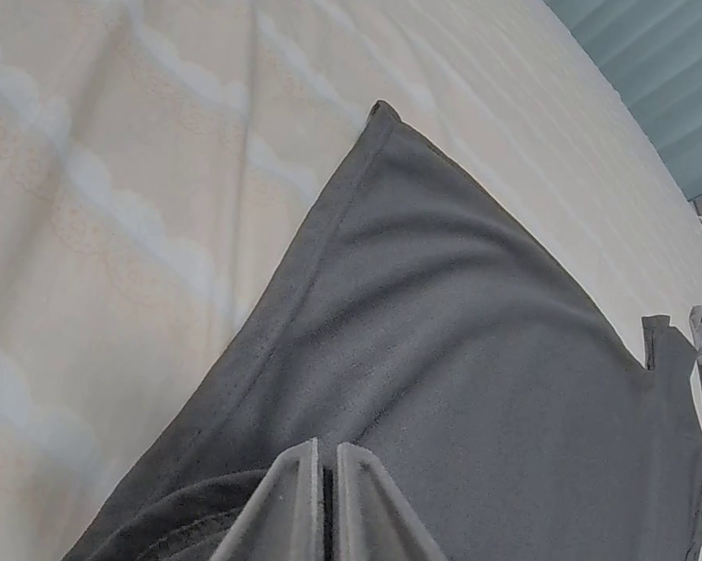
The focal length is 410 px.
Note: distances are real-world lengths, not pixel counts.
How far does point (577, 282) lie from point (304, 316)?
28.9cm

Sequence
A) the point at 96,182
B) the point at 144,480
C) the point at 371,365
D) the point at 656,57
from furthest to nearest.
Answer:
1. the point at 656,57
2. the point at 371,365
3. the point at 96,182
4. the point at 144,480

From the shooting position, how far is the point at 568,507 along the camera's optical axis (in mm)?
240

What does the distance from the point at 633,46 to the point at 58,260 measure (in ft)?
5.56

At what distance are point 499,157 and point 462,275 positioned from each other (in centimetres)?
15.7

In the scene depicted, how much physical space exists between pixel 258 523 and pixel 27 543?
0.314ft

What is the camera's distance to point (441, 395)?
204 mm

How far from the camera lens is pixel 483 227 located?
10.42 inches

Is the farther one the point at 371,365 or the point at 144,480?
the point at 371,365

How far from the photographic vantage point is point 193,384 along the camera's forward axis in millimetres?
142

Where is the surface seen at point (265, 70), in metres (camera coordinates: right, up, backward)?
(-0.048, 0.119, -0.211)

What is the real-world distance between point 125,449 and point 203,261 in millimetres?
76

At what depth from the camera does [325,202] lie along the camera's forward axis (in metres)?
0.20

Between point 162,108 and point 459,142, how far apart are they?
22.3cm

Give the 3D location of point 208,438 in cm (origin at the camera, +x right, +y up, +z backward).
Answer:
(-4.9, -5.6, -13.4)

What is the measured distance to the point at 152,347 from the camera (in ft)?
0.45

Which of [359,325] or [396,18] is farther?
[396,18]

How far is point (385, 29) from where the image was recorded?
1.010ft

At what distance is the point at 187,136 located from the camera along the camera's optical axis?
0.17 metres

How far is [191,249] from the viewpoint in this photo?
156 mm

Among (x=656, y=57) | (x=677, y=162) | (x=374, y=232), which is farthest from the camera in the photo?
(x=677, y=162)

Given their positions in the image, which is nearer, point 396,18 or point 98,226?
point 98,226

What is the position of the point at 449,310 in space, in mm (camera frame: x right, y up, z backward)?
(55, -17, -225)
